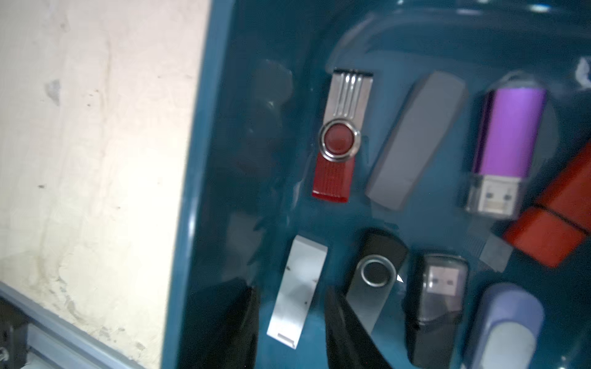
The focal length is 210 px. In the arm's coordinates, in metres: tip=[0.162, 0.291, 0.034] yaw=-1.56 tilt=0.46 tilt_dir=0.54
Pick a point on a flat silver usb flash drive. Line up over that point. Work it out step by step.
Flat silver usb flash drive: at (299, 290)
Where the gripper would land: (299, 284)
Offset right in the image ≈ 0.000 m
Offset up in the image ≈ -0.003 m
Image right, in the arm's axes = (cos(yaw), sin(yaw)) = (cos(-1.56), sin(-1.56)) = (0.011, -1.000)
Image up, in the arm's axes = (-sin(yaw), cos(yaw)) = (1.000, 0.011)
Move = offset right × image right + offset up × image up = 0.000 × (0.011, -1.000) + (-0.003) × (1.000, 0.011) = (-0.003, 0.000) m
Goal = tip + move = (0.162, 0.291) + (-0.003, 0.000) = (0.159, 0.291) m
Length of the move = √((-0.003)² + 0.000²) = 0.003 m
Lined up before moving (within 0.02 m)? 0.003 < 0.02, so yes
